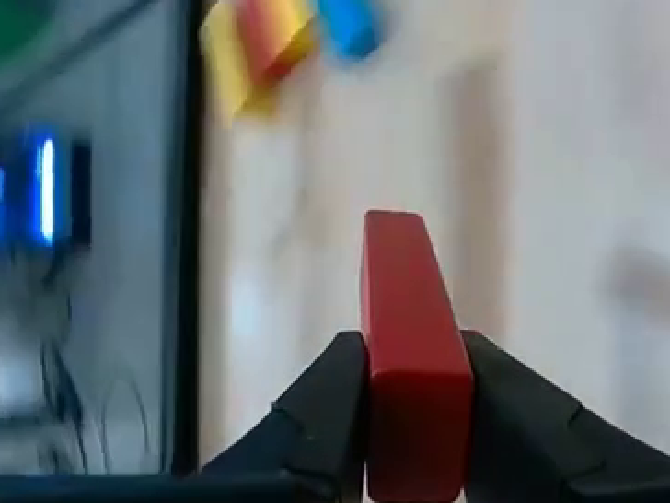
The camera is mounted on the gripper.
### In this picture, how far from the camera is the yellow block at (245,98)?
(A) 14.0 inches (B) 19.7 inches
A

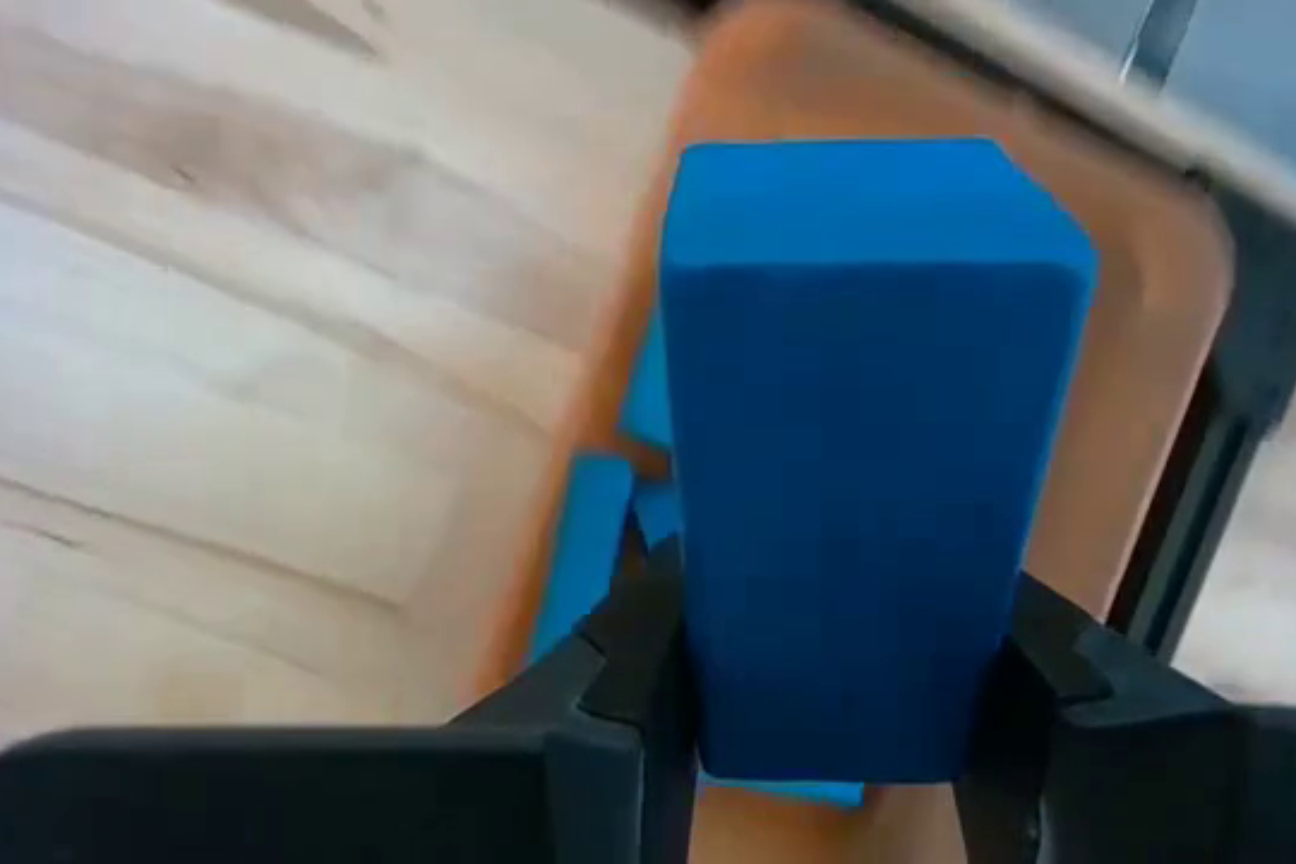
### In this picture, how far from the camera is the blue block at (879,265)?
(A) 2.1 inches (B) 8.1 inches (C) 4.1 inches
A

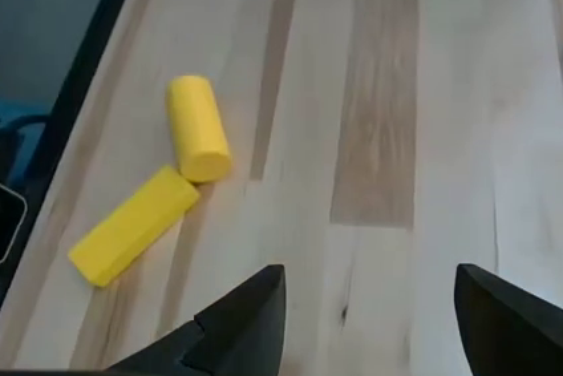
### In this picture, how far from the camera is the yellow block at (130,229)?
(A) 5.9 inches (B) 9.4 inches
B

